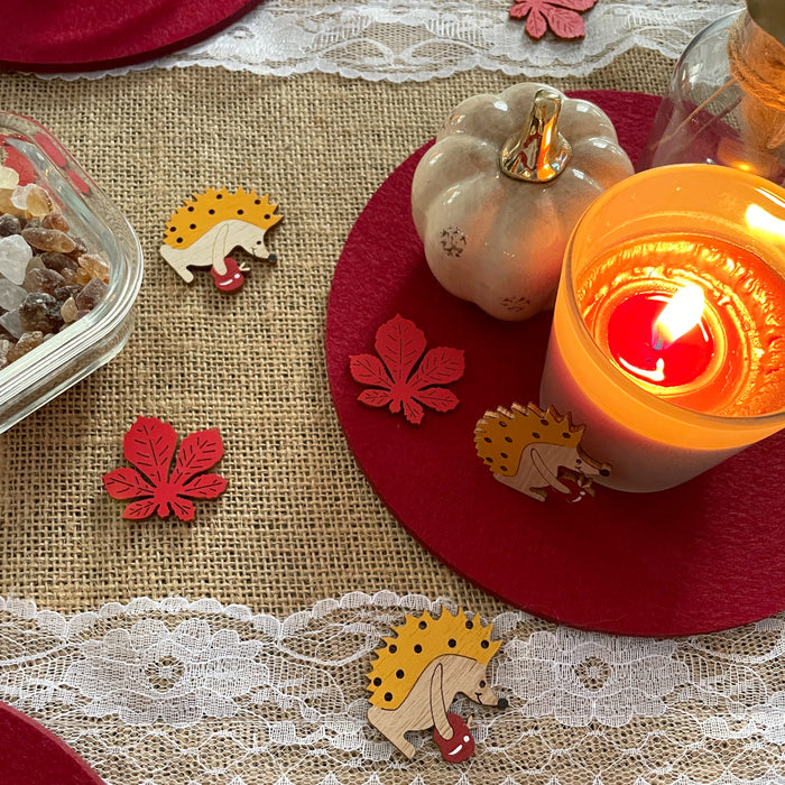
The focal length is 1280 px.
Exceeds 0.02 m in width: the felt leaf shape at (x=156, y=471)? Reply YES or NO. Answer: YES
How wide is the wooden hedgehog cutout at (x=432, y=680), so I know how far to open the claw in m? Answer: 0.043 m
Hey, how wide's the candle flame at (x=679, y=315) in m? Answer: 0.010 m
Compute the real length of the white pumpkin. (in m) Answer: 0.072 m
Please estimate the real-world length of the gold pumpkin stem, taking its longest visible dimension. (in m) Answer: 0.029 m
